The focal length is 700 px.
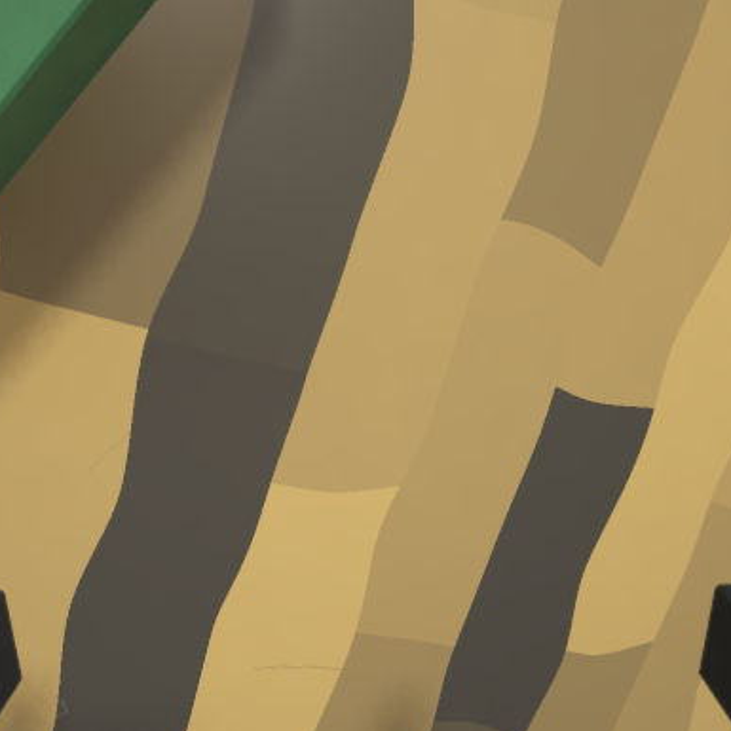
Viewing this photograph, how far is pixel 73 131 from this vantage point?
0.491 feet

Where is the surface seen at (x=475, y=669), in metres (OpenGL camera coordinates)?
(0.035, -0.097, -0.217)

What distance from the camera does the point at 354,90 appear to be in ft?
0.54

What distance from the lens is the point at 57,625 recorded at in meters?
0.17

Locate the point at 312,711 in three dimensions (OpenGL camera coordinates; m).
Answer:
(-0.016, -0.104, -0.203)

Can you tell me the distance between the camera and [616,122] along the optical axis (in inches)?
7.24

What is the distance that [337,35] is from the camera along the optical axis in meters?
0.16

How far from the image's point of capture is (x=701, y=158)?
0.635 ft

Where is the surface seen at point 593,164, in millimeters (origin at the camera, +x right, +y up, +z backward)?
(59, 52, -185)

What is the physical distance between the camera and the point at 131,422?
167 millimetres

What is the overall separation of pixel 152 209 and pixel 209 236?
13 mm

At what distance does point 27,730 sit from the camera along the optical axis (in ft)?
0.59

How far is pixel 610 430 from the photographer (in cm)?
20.8
